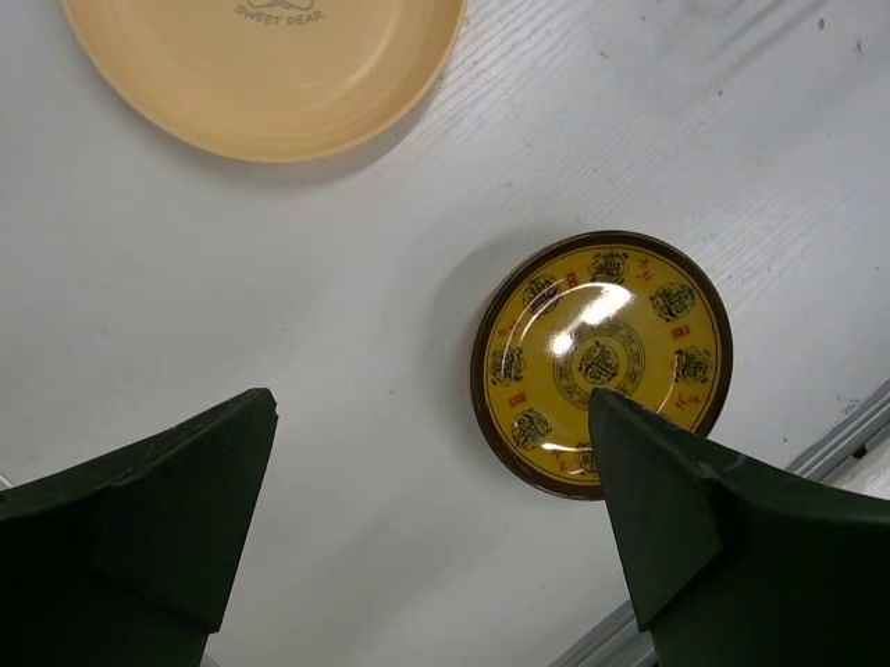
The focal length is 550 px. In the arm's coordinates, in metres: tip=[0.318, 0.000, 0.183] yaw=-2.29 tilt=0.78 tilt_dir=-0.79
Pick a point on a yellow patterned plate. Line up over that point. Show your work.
Yellow patterned plate: pixel (609, 309)
Going straight down, the gripper lands at: (421, 337)
Offset right in the image ≈ 0.106 m
Offset up in the image ≈ 0.016 m
Image right, in the arm's axes = (cos(yaw), sin(yaw)) = (cos(-2.29), sin(-2.29)) = (-0.659, -0.752)
Image up, in the arm's axes = (-sin(yaw), cos(yaw)) = (0.752, -0.659)
Move = offset right × image right + offset up × image up = 0.106 × (-0.659, -0.752) + 0.016 × (0.752, -0.659) = (-0.058, -0.090) m
Goal = tip + move = (0.318, 0.000) + (-0.058, -0.090) = (0.260, -0.090) m
Length of the move = √((-0.058)² + (-0.090)²) = 0.107 m
Lined up before moving (within 0.02 m)? 0.107 ≥ 0.02, so no
